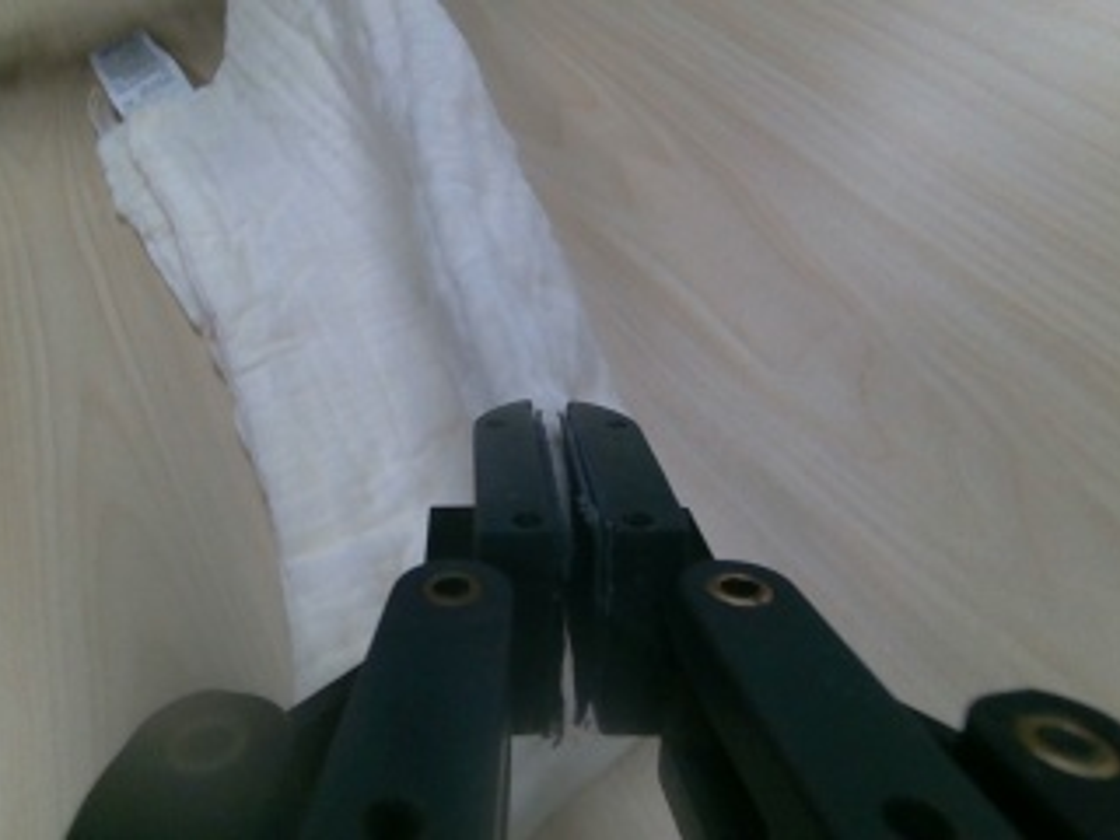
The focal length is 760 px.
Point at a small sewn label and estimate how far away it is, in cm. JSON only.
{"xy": [141, 75], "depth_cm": 29.1}
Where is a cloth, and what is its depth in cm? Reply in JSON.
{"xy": [327, 201], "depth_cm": 23.8}
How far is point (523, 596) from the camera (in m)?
0.077
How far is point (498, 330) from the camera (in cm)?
12.3
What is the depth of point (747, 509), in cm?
16.6
